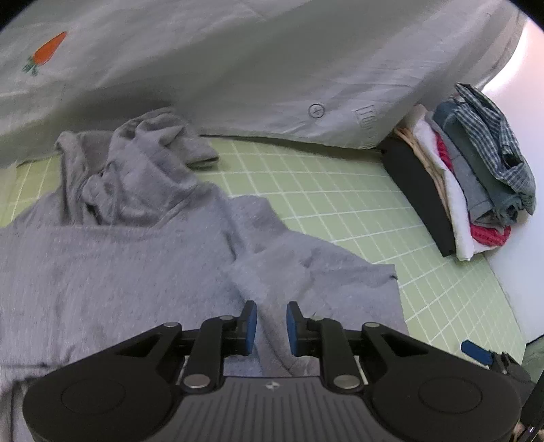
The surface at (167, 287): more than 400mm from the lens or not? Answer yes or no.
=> No.
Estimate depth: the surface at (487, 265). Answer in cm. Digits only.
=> 47.2
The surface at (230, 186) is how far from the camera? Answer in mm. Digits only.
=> 333
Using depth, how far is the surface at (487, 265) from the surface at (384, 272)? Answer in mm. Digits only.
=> 451
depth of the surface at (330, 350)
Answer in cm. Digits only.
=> 7.4
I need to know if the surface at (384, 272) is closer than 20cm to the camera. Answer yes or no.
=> No.
